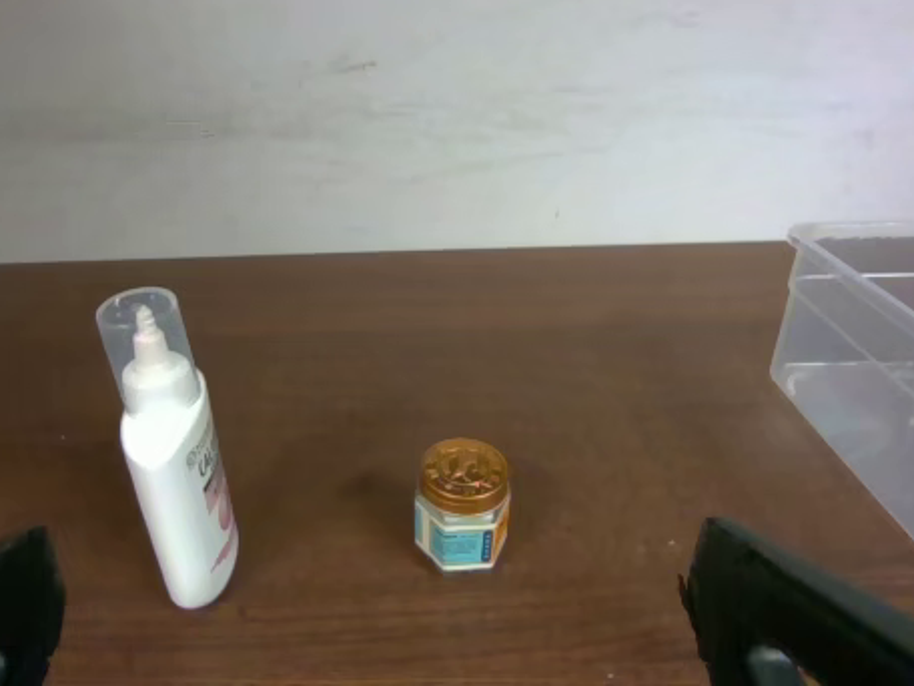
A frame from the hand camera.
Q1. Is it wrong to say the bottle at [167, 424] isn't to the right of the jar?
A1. No.

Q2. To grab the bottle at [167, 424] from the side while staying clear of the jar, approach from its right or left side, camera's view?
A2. Left.

